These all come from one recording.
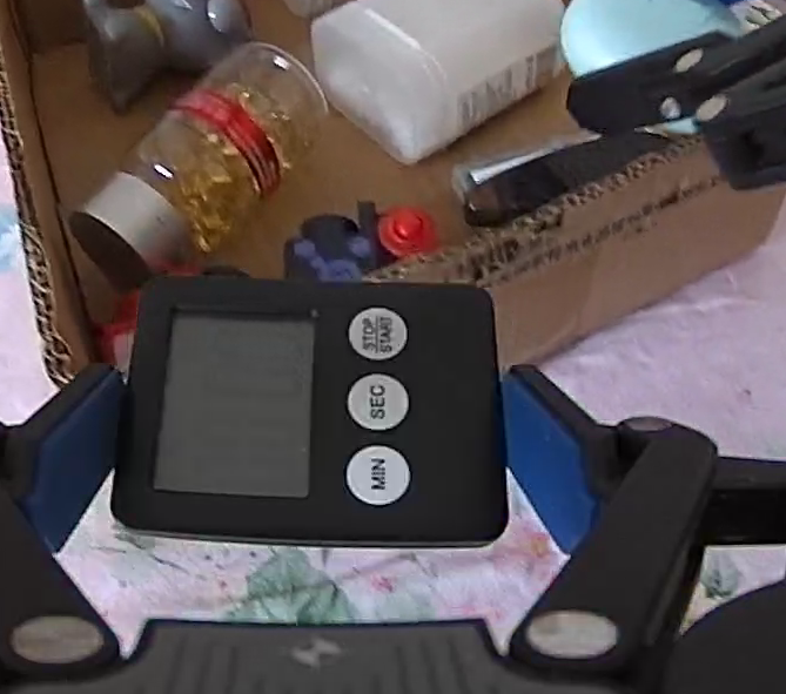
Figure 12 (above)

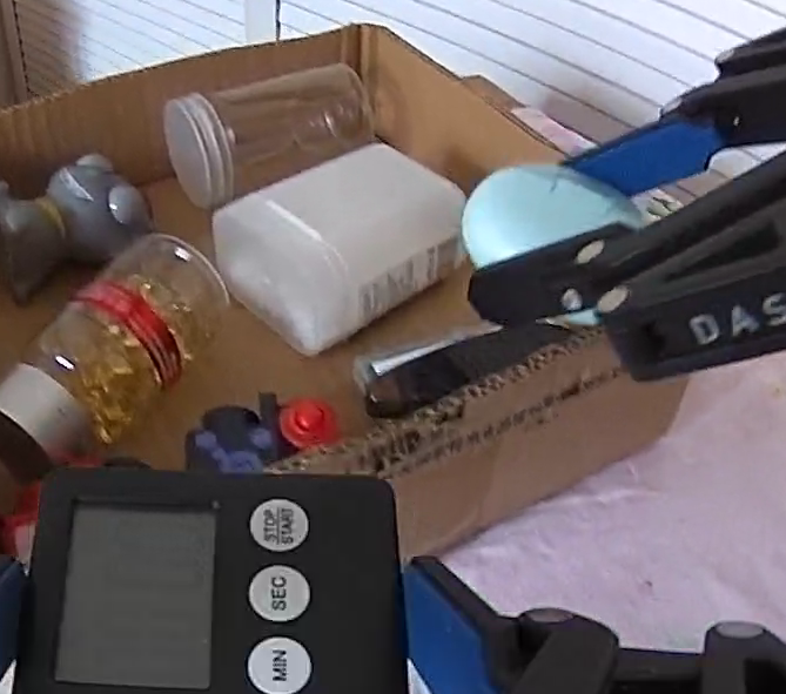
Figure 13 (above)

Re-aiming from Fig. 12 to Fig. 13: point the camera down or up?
up

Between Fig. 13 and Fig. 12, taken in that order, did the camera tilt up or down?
down

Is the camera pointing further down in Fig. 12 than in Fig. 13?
yes

